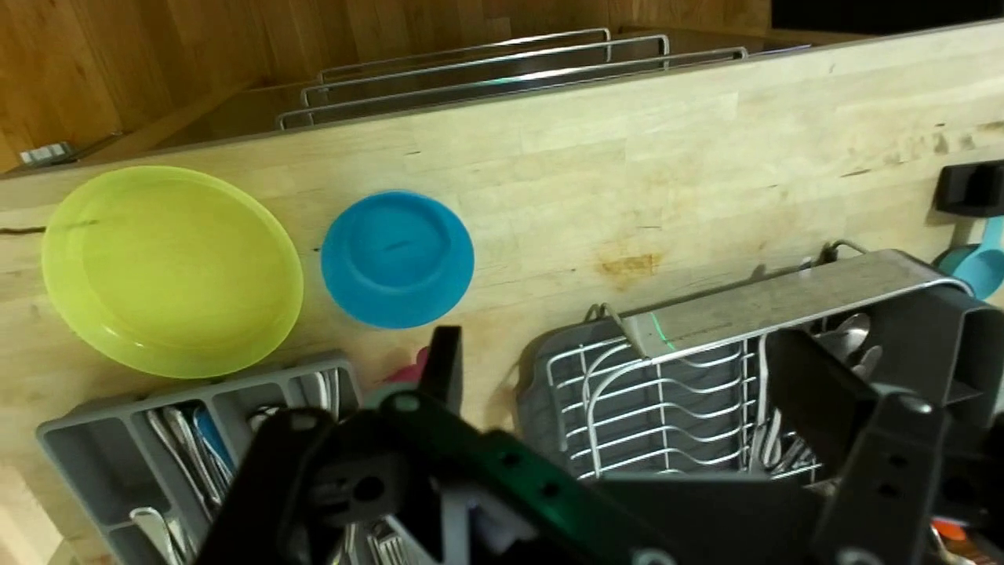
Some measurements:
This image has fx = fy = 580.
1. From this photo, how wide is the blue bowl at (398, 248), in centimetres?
Probably around 12.0 centimetres.
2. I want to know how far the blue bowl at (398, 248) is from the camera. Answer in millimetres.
Close to 499 millimetres.
